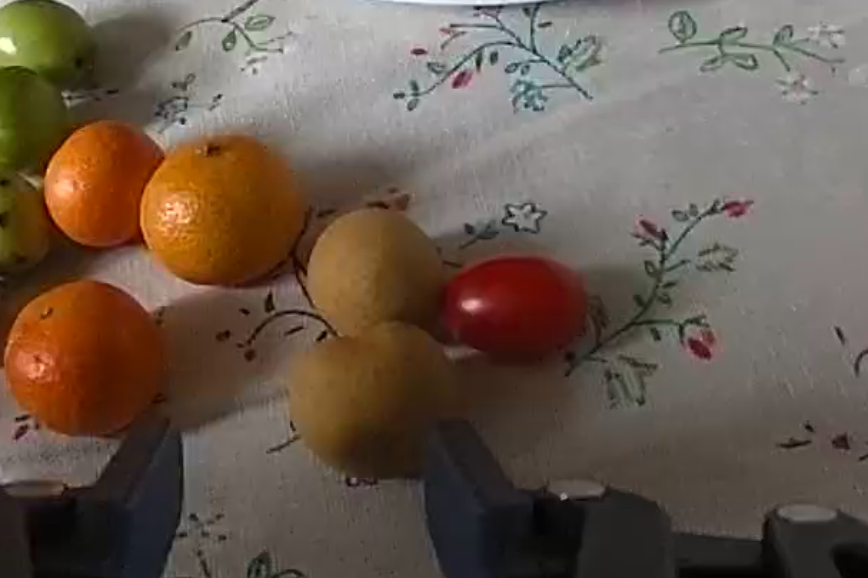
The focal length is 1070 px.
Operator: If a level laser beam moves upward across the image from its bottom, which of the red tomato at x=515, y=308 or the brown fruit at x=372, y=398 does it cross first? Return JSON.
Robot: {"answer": "the brown fruit"}
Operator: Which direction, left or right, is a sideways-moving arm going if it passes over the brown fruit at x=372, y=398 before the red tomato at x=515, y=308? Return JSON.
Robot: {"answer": "right"}
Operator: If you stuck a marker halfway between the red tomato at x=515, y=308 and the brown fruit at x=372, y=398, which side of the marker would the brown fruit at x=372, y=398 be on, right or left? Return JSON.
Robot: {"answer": "left"}
